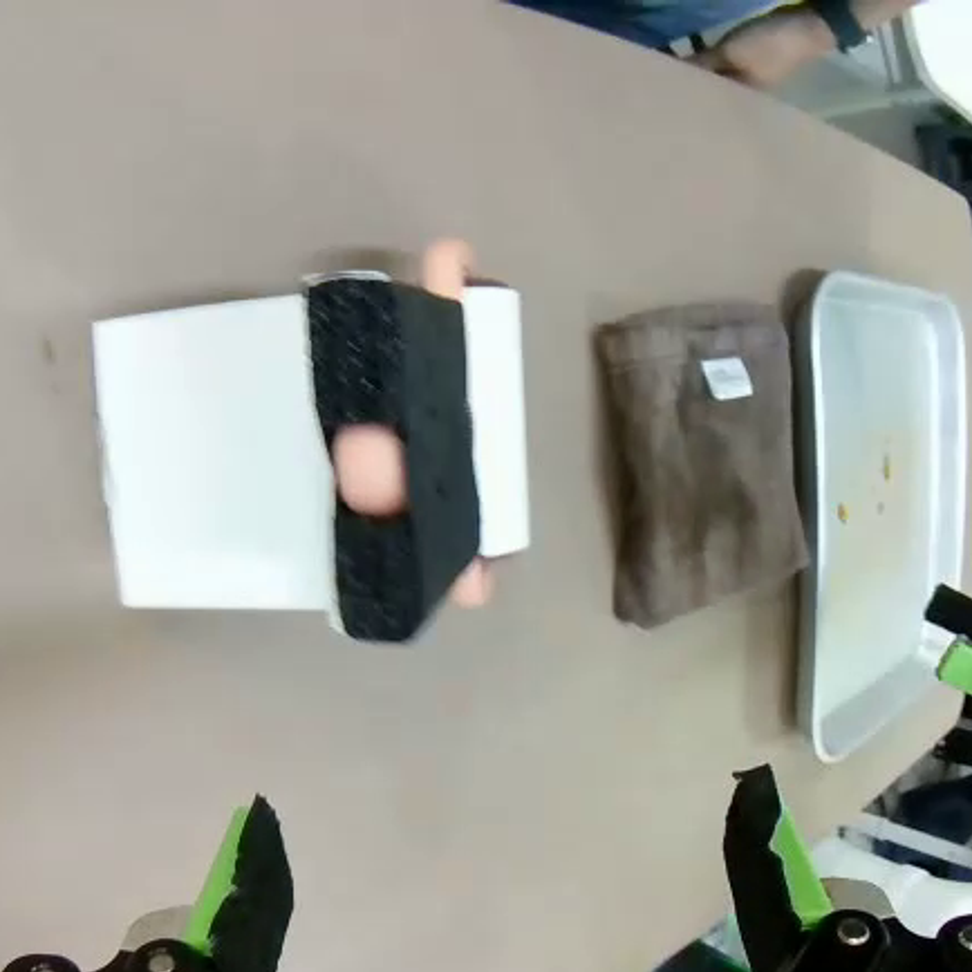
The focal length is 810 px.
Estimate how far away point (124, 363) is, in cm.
26.5
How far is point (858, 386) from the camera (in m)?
0.561
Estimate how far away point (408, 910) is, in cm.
38.0
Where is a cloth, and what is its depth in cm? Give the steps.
Location: (708, 513)
Edge pixels: (688, 308), (712, 603)
Size in pixels = sqrt((712 - 688)^2 + (603 - 308)^2) = 296 px
Real size ≈ 17.2 cm
Distance from the camera = focal length * real size / size in pixels = 810 * 17.2 / 296 = 47.1 cm
